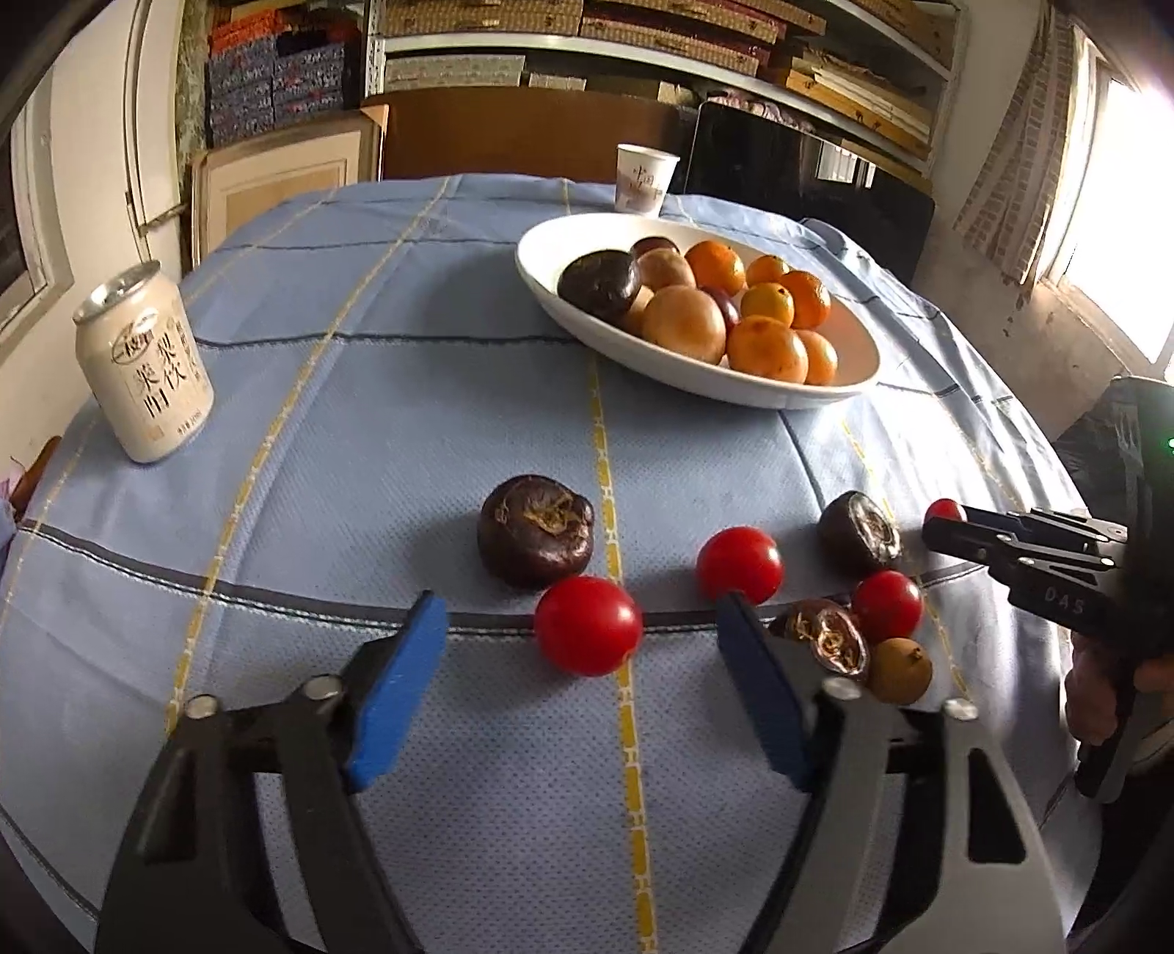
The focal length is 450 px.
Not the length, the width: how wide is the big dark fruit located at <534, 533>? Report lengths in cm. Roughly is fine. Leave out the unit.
4

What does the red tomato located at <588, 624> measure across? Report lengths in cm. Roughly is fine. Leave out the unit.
3

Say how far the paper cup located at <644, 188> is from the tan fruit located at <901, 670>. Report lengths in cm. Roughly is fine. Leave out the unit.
51

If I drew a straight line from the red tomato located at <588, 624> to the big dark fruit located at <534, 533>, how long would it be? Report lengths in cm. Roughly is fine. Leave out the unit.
4

